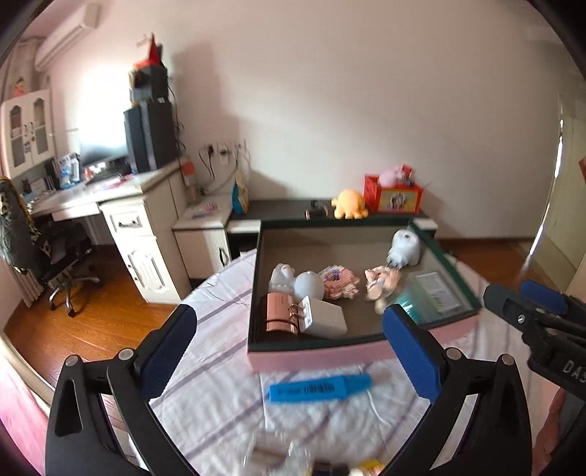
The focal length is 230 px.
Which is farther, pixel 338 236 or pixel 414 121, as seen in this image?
pixel 414 121

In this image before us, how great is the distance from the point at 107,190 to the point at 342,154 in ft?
4.280

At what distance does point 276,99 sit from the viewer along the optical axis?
1.087 meters

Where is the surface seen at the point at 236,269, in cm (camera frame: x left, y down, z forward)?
(8.1, 4.6, 35.4)

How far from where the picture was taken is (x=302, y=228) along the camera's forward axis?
38.4cm

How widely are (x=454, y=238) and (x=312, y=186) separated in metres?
1.368

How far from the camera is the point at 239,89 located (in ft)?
3.426

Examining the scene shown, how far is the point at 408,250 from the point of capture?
31.9 cm

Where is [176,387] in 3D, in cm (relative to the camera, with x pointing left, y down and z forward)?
(11.9, 15.7, 18.3)

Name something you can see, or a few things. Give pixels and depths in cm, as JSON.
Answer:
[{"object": "rose-gold cylinder", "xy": [278, 317], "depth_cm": 22.4}, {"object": "blue marker", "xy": [319, 387], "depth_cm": 18.3}, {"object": "white plug adapter", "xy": [324, 317], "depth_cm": 23.3}]

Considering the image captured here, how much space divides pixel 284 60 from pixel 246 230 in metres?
0.980

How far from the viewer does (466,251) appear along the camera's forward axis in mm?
1528

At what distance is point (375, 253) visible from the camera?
1.246 feet

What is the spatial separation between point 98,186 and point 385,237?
1.401 m

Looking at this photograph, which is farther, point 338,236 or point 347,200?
point 347,200

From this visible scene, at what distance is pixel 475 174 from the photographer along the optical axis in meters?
1.277

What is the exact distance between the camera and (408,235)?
327 mm

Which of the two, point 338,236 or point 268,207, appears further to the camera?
point 268,207
